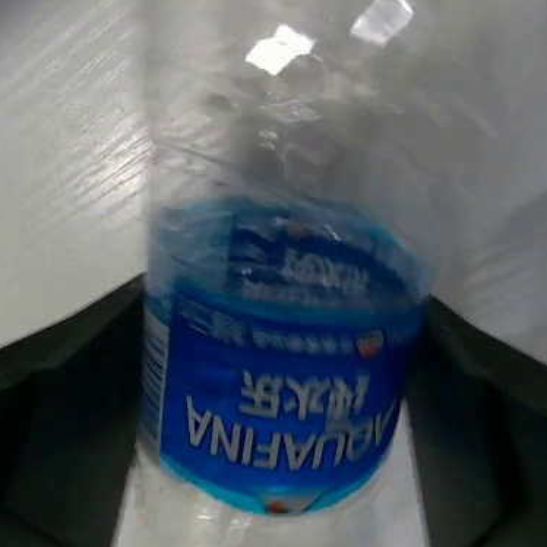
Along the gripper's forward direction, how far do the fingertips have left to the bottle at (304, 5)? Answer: Approximately 4.4 cm.
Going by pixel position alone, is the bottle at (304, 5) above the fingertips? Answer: Yes.
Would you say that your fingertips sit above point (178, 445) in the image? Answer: Yes.
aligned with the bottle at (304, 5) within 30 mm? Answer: No.
